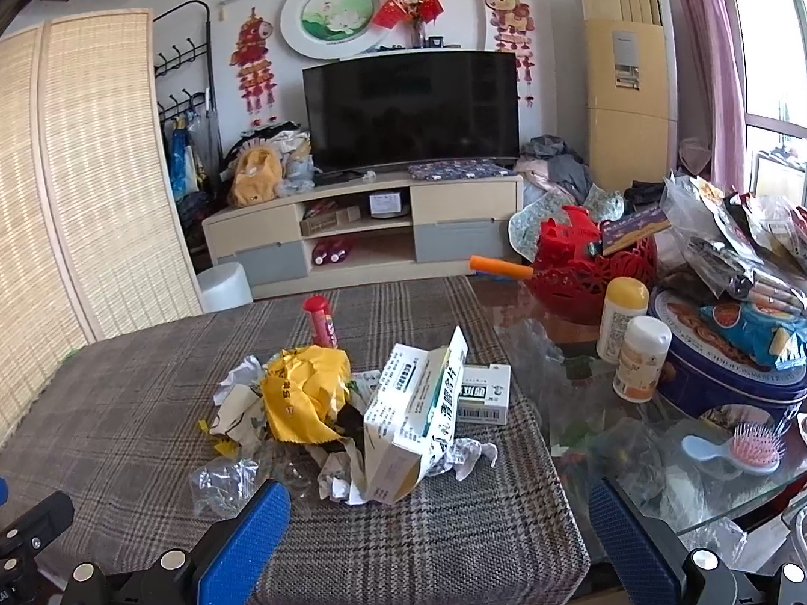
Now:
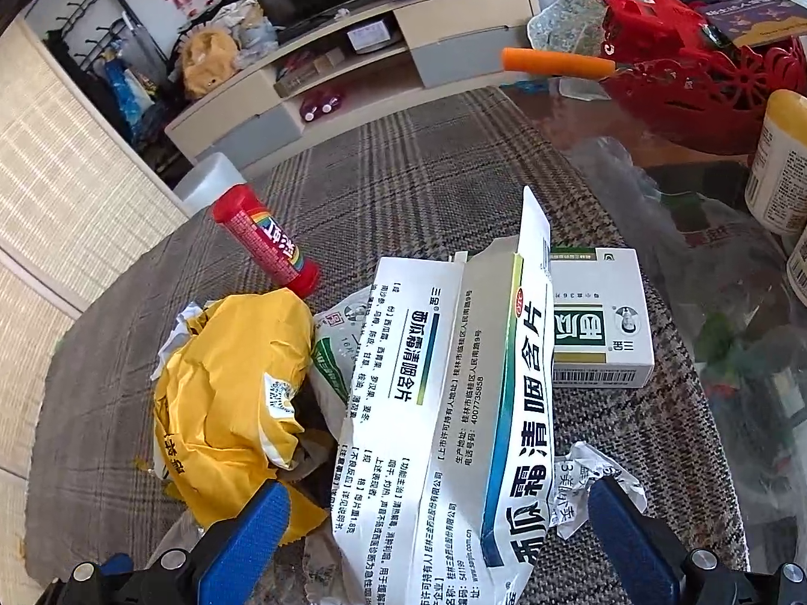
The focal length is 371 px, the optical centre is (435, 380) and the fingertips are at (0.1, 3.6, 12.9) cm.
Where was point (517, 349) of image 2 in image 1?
[443, 378]
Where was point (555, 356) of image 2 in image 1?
[461, 398]
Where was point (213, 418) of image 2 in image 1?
[311, 381]
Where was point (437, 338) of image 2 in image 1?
[413, 374]
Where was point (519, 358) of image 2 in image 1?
[443, 382]
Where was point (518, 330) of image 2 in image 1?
[444, 374]
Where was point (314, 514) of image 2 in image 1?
[341, 440]
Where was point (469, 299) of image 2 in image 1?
[428, 362]
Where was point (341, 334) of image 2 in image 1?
[360, 382]
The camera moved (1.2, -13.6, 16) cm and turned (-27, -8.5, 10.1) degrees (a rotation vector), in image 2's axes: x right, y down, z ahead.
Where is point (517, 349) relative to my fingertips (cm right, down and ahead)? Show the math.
Same point in image 1: (443, 378)
Lens distortion: small
Without the rotation = (443, 378) rotated by (27, 8.5, -10.1) degrees = (486, 180)
Disparity in y = 180 − 349 = -169 px
Pixels from centre = 180 − 380 = -200 px
Depth = (focal length × move down − pixels from centre × move ahead) ÷ disparity = (371 × (-13.6) − (-200) × 16) ÷ (-169) = (-5045.6 − (-3200)) ÷ (-169) = -1845.6 ÷ (-169) = 10.9 cm
Right of the camera = (x − centre x) × depth ÷ focal length = (517 − 435) × 10.9 ÷ 371 = 2.4 cm
Down from the camera = (y − centre y) × depth ÷ focal length = (349 − 380) × 10.9 ÷ 371 = -0.9 cm
Offset = (right, down, depth) − fingertips = (2.4, -0.9, 10.9) − (0.1, 3.6, 12.9) = (2.3, -4.5, -2.0) cm
Between the fingers? no
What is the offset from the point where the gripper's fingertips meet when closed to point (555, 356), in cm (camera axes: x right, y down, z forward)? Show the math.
Same point in image 1: (461, 398)
Lens distortion: small
Without the rotation = (461, 398) rotated by (27, 8.5, -10.1) degrees = (510, 201)
Disparity in y = 201 − 356 = -155 px
Pixels from centre = 201 − 380 = -179 px
Depth = (focal length × move down − pixels from centre × move ahead) ÷ disparity = (371 × (-13.6) − (-179) × 16) ÷ (-155) = (-5045.6 − (-2864)) ÷ (-155) = -2181.6 ÷ (-155) = 14.1 cm
Right of the camera = (x − centre x) × depth ÷ focal length = (555 − 435) × 14.1 ÷ 371 = 4.6 cm
Down from the camera = (y − centre y) × depth ÷ focal length = (356 − 380) × 14.1 ÷ 371 = -0.9 cm
Offset = (right, down, depth) − fingertips = (4.6, -0.9, 14.1) − (0.1, 3.6, 12.9) = (4.5, -4.5, 1.2) cm
Between the fingers? no
